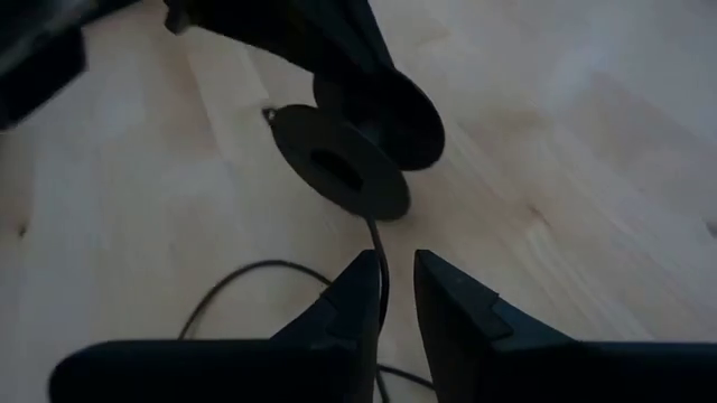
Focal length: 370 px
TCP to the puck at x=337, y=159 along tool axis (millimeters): 60
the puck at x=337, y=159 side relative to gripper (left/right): left
